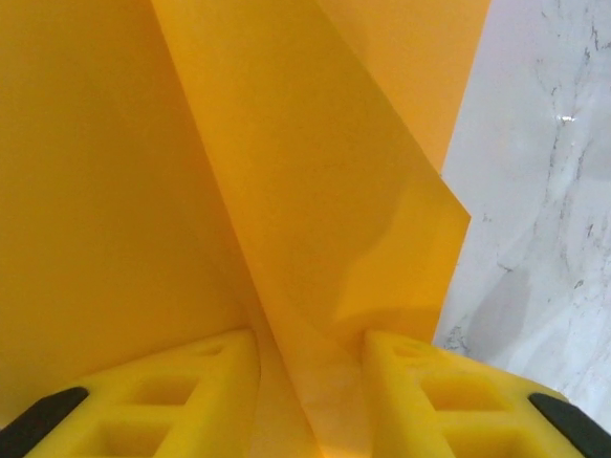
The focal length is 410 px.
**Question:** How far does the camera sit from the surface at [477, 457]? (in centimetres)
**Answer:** Roughly 6.0 cm

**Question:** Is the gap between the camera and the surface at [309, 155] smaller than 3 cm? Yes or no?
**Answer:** No

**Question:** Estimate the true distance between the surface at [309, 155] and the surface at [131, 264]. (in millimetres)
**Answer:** Roughly 37 mm

